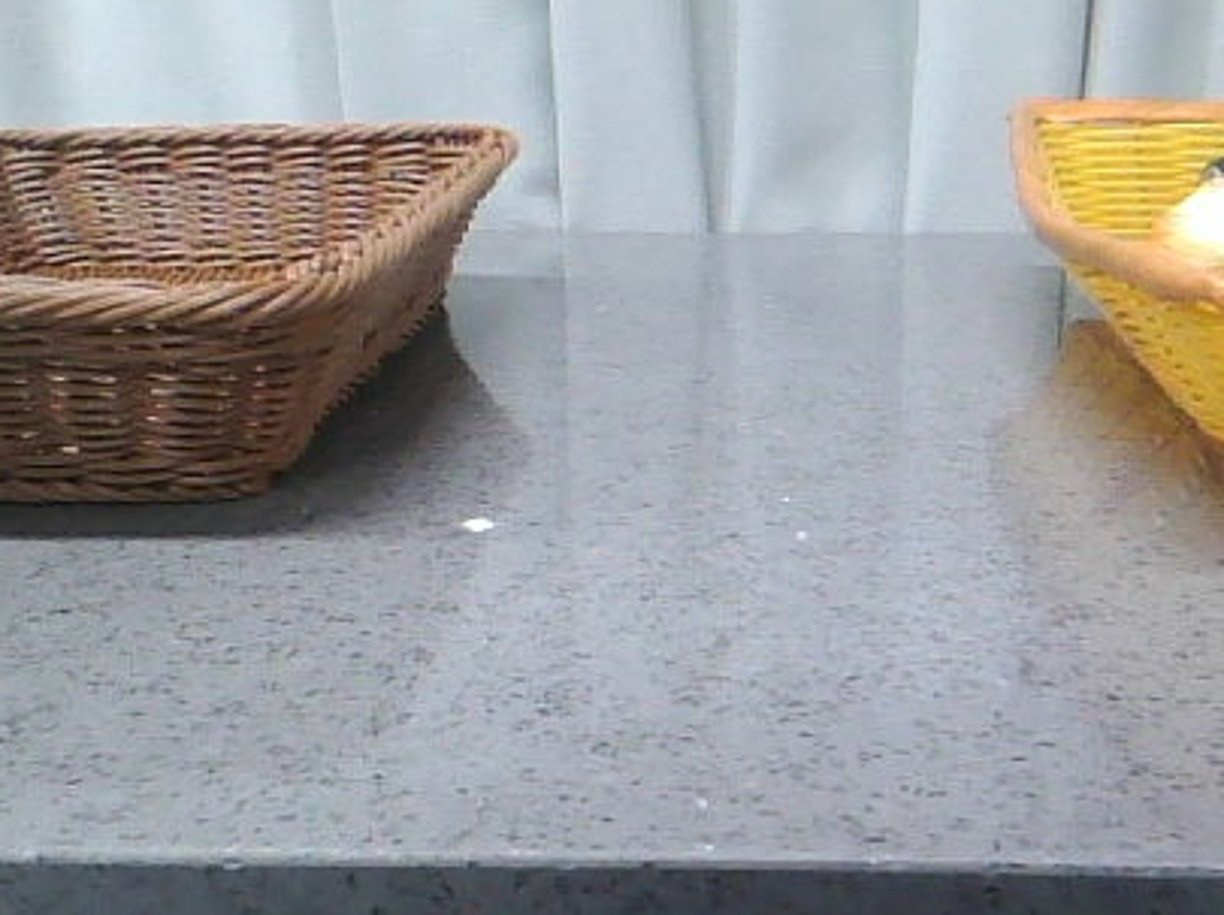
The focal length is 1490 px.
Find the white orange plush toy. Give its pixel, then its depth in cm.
(1222, 218), 58.3 cm
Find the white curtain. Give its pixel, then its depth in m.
(639, 80), 0.799 m
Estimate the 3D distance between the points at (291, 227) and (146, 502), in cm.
29.5
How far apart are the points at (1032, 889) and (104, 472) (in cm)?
28.0
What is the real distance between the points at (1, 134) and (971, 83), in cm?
53.4
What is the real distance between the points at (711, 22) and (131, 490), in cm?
54.9
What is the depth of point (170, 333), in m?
0.360
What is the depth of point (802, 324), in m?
0.860
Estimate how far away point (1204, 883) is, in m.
0.251
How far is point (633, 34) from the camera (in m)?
0.790
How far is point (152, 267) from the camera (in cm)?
66.2
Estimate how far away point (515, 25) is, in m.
0.802
